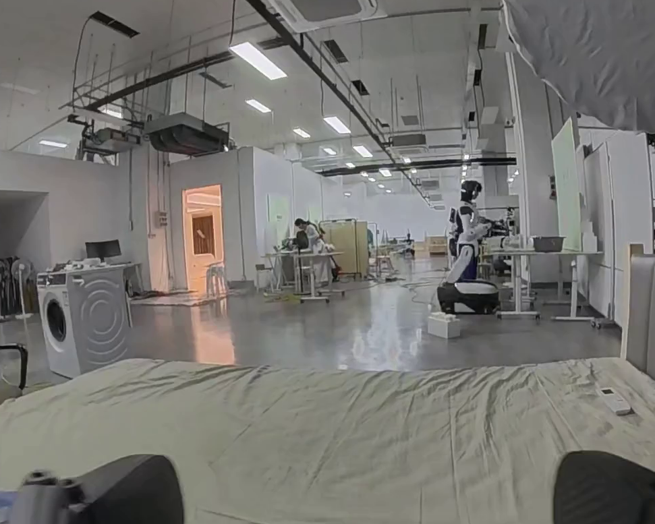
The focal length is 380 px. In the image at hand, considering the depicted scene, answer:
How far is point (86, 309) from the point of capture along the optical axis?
8.361 feet

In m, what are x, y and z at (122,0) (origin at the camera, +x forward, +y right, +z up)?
(4.859, -3.509, 4.338)

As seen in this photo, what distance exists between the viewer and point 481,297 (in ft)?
13.284

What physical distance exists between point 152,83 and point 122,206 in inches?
131.55

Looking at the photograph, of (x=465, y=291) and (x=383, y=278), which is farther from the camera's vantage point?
(x=383, y=278)

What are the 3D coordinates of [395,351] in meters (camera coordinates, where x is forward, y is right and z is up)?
(3.110, 0.566, -0.753)

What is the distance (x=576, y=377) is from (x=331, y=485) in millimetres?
795

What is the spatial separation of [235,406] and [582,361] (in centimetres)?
109.8

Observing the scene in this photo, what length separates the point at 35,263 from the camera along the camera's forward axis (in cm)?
611.0

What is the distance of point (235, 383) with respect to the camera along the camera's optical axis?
3.901 ft

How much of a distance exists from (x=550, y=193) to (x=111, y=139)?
8199mm

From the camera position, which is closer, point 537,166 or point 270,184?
point 537,166

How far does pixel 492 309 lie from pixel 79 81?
29.171 ft

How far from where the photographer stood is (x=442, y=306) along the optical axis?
4240 millimetres

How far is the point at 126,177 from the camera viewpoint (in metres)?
7.704

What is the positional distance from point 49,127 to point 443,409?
9.008m

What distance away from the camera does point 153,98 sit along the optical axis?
7.339 metres

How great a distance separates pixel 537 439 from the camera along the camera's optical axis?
66.0cm

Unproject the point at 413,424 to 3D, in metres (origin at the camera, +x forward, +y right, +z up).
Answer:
(0.820, 0.194, -0.378)

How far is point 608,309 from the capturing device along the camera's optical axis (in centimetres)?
304.5

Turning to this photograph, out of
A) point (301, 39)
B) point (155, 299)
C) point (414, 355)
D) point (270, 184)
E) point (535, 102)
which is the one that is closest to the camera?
point (414, 355)

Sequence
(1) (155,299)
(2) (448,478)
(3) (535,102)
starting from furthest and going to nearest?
(1) (155,299)
(3) (535,102)
(2) (448,478)
